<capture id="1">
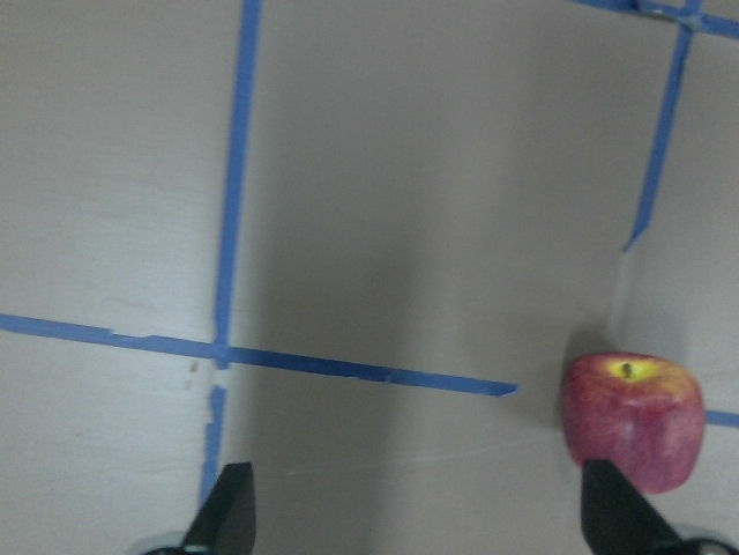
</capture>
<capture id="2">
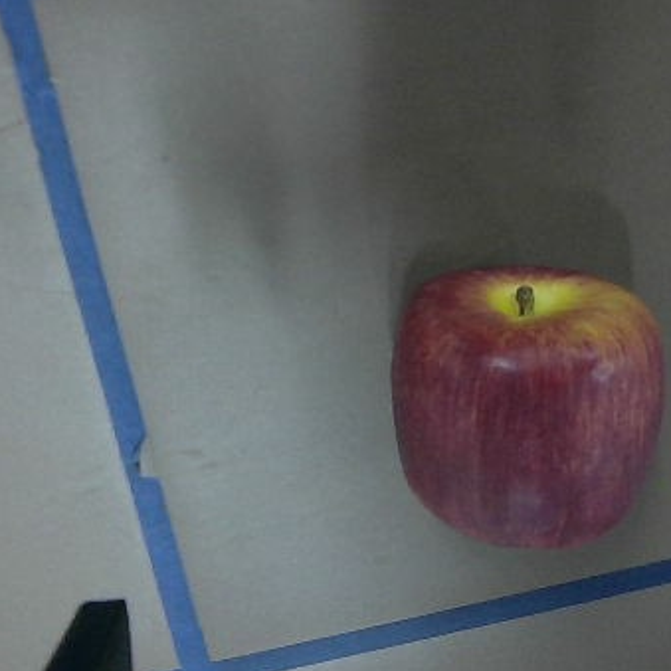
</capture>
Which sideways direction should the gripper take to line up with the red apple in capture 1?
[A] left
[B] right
[B] right
